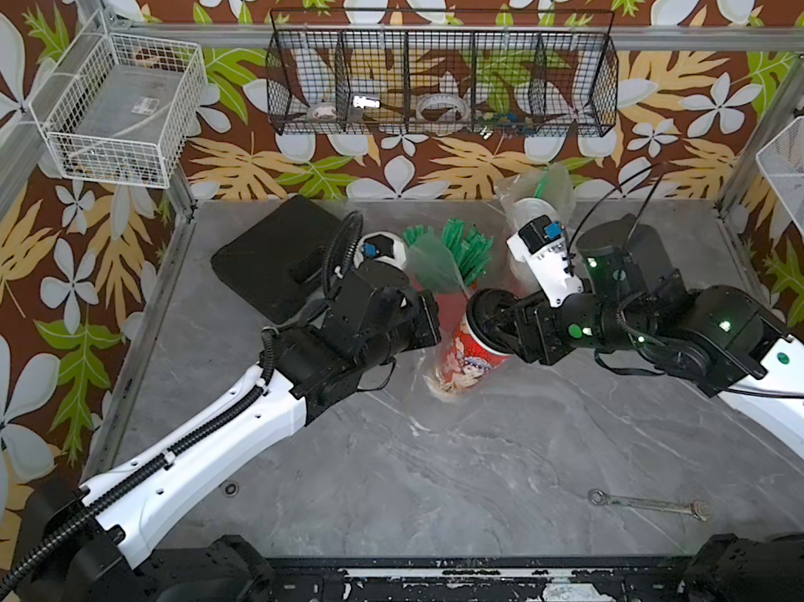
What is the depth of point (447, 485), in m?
0.862
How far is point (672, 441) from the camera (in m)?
0.905
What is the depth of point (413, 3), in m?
0.920
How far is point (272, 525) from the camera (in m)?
0.824
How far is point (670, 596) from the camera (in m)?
0.759
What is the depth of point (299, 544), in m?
0.808
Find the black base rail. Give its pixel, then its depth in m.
(320, 596), 0.762 m
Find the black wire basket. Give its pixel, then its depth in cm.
(519, 71), 98.3 cm
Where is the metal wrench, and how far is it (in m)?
(596, 496), 0.849 m
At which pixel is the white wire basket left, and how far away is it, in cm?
(118, 106), 86.8 cm
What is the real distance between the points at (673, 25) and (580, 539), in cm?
83.0
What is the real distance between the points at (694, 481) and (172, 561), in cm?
73.2
